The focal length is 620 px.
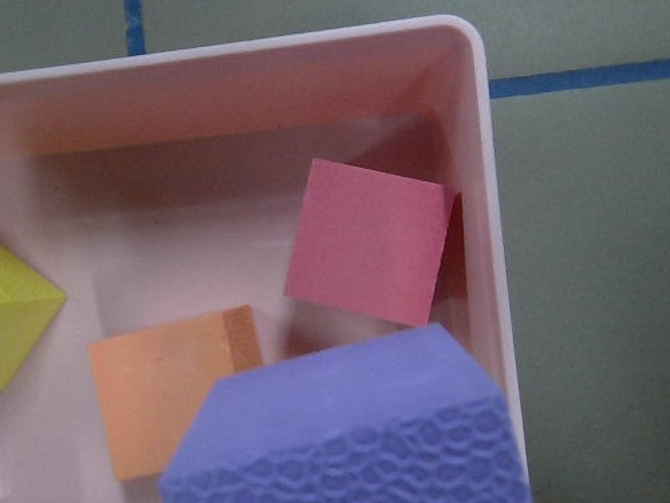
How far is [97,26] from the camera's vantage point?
33.9cm

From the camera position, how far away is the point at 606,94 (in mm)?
317

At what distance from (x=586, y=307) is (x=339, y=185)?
0.477 ft

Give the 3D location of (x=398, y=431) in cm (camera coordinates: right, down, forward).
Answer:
(1.0, 2.8, 10.0)

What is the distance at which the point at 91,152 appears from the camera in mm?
336

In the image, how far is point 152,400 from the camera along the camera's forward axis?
0.270 m

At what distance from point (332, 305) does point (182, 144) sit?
0.132 m

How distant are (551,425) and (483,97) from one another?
18.0 centimetres

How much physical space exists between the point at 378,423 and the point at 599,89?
0.275 meters

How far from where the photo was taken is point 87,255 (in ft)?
1.100

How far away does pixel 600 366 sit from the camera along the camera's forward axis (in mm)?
316

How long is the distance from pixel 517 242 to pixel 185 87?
180 millimetres

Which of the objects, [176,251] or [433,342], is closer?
[433,342]

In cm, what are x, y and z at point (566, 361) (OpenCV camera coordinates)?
(11.6, 5.5, 31.7)

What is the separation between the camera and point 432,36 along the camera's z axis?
23.1 cm

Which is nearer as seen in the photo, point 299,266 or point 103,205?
point 299,266

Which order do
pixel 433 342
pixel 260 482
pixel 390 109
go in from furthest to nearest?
1. pixel 390 109
2. pixel 433 342
3. pixel 260 482

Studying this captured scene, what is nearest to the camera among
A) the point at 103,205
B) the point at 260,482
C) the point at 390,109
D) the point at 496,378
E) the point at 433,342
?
the point at 260,482

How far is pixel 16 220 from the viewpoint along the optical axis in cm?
33.9

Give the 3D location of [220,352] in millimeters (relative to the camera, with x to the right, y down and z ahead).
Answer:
(-50, 43, 269)

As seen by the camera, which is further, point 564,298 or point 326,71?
point 564,298

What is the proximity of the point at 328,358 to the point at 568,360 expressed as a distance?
0.736 ft

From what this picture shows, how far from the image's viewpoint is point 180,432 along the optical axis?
10.58 inches
